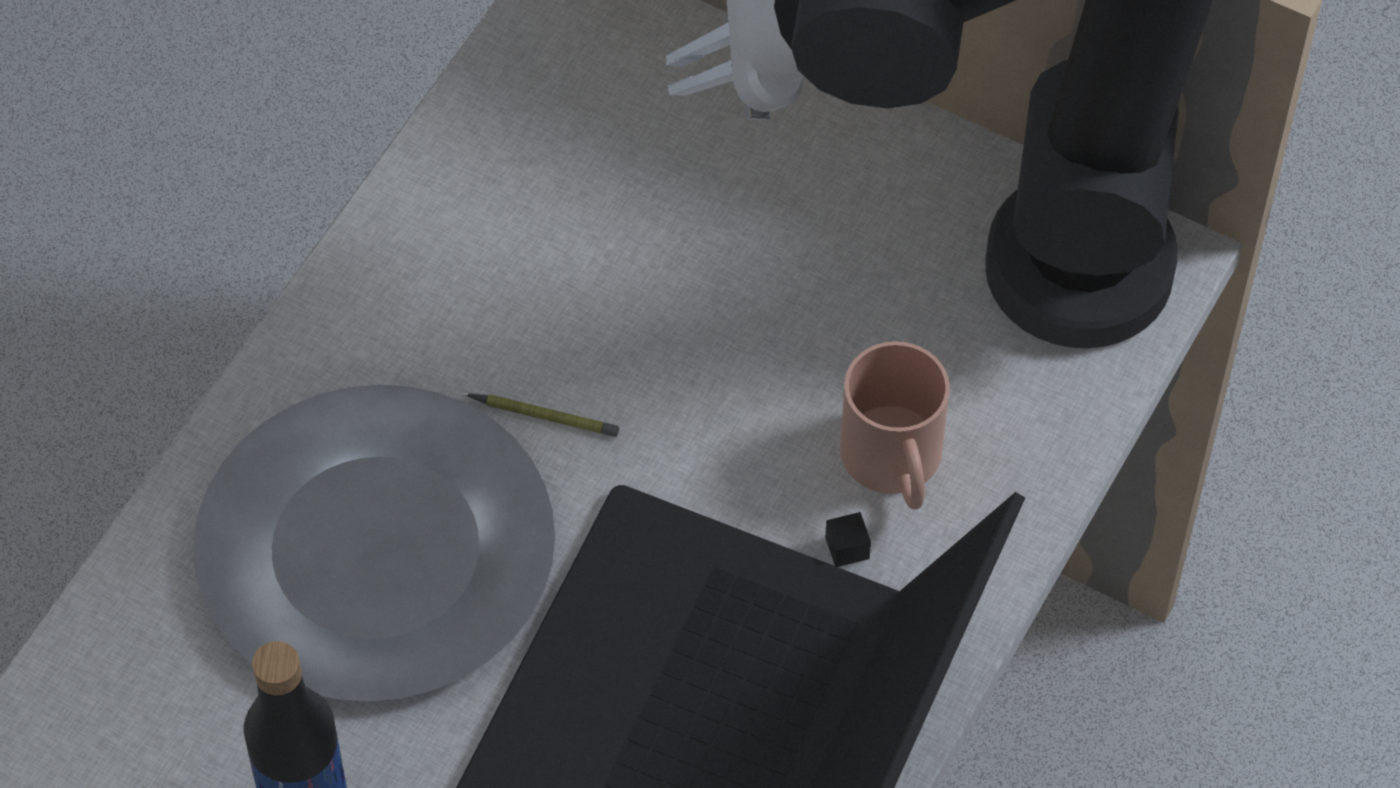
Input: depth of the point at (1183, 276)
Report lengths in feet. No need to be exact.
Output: 9 feet
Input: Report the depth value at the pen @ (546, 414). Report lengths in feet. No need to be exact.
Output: 9 feet
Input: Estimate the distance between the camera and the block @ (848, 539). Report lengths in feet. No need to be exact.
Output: 9 feet
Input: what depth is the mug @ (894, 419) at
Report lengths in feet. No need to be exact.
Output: 9 feet
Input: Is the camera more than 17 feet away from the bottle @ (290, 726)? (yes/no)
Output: no
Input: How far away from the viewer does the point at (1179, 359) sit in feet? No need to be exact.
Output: 9 feet
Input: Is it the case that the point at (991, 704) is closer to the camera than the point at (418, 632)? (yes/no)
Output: no
